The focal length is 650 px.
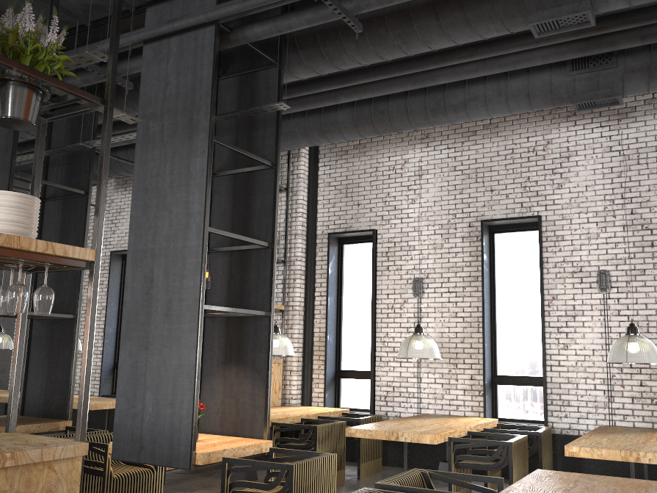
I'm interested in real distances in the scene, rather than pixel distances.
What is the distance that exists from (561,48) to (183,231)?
4.10 m

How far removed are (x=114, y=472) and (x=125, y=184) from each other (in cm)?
780

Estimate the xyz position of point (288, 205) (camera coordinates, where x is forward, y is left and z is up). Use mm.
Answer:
(10024, 607, 632)

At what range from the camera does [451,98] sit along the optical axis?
24.7 ft

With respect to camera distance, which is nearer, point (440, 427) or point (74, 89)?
point (74, 89)

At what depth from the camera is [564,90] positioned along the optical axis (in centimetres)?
696

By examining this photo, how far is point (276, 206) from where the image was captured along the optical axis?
6.06 metres

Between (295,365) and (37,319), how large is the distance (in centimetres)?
368

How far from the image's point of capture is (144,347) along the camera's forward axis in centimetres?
531

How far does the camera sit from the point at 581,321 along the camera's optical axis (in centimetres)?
801

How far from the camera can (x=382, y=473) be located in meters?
8.42

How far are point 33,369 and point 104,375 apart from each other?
15.6ft

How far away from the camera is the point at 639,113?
8.03 metres

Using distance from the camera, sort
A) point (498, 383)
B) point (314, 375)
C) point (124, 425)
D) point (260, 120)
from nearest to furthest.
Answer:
point (124, 425)
point (260, 120)
point (498, 383)
point (314, 375)

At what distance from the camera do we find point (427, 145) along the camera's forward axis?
947 cm

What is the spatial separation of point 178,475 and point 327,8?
5801 millimetres

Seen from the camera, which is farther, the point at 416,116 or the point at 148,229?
the point at 416,116

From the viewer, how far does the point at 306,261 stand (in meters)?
10.1

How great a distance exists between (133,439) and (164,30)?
3.39 meters

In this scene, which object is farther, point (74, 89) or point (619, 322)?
point (619, 322)

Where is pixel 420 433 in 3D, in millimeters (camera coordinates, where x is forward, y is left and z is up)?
(6428, -917, -1846)

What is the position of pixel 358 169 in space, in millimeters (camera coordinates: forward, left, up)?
(10005, -465, 1187)

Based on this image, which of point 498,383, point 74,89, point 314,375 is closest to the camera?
point 74,89
